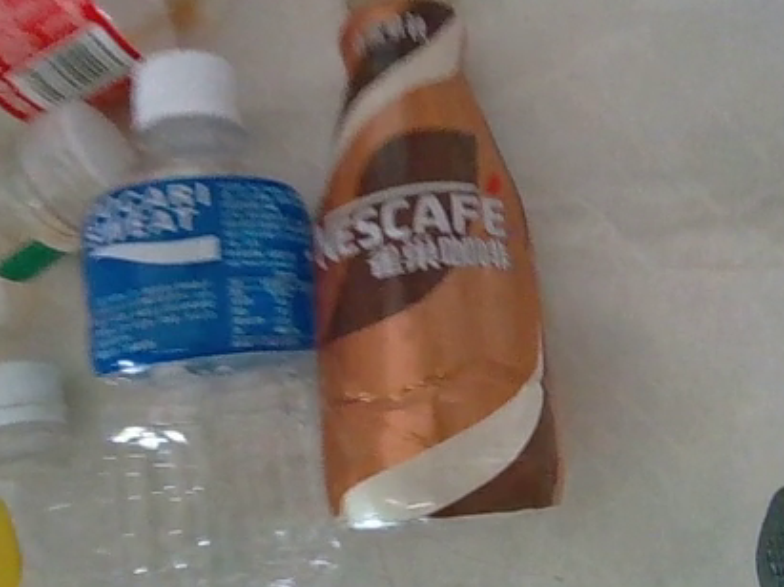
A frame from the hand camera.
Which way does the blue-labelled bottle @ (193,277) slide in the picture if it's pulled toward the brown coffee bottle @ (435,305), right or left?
right

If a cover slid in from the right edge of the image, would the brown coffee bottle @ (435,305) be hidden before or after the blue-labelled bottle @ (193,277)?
before

